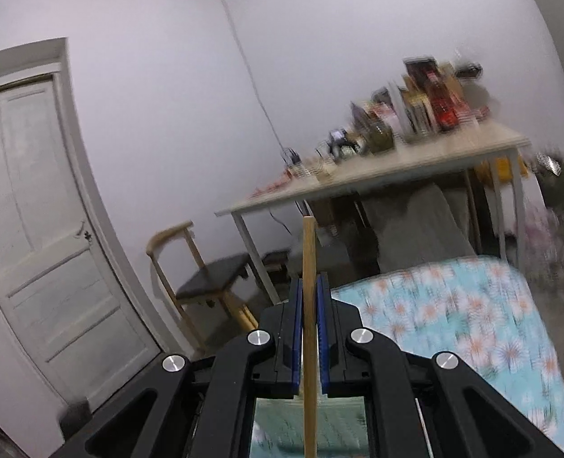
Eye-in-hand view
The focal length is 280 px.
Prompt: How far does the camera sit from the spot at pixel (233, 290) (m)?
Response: 1.87 m

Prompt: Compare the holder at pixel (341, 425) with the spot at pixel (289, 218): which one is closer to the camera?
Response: the holder at pixel (341, 425)

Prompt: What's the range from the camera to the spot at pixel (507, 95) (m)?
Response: 1.28 m

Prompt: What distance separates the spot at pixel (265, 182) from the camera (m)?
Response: 2.27 m

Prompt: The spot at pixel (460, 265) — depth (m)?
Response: 0.51 m

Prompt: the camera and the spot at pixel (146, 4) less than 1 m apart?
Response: no

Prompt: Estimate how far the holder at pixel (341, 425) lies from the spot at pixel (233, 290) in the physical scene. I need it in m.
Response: 1.67 m

